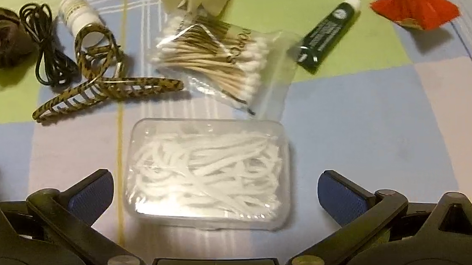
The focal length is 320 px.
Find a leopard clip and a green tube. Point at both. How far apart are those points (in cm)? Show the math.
Leopard clip: pixel (103, 84), depth ~ 19.5 cm
Green tube: pixel (328, 34), depth ~ 21.2 cm
Gap across the image ~ 15.8 cm
Depth gap = 21.2 - 19.5 = 1.7 cm
Straight-line distance = sqrt(gap across the image**2 + depth gap**2) = sqrt(15.8**2 + 1.7**2) = 15.9 cm
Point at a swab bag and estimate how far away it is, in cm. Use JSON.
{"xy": [221, 63], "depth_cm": 19.6}
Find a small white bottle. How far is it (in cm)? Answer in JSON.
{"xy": [78, 15], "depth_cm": 21.9}
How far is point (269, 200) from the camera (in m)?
0.150
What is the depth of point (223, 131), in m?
0.164
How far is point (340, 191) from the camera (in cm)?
11.0
